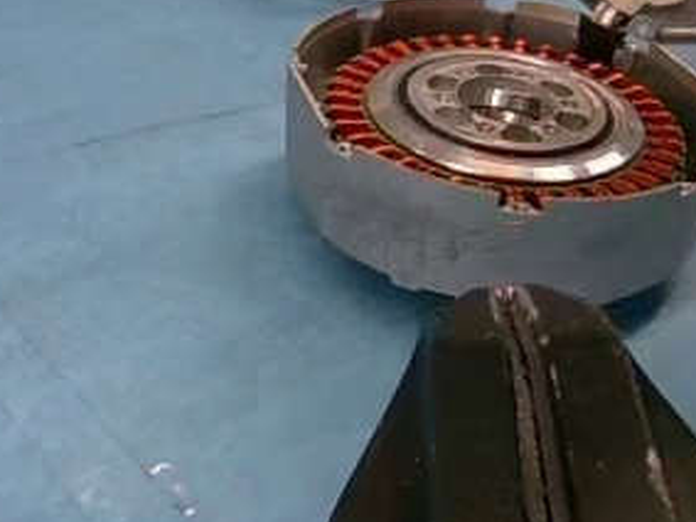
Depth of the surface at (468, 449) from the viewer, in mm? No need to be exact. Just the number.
72
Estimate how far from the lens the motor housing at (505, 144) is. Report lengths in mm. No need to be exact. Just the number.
181
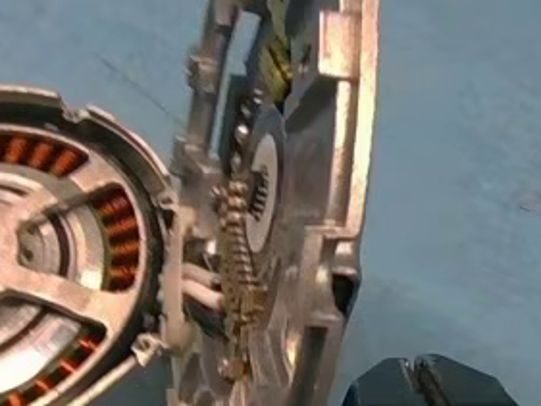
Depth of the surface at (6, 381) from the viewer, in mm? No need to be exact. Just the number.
147
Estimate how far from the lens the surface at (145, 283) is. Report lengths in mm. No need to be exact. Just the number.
158
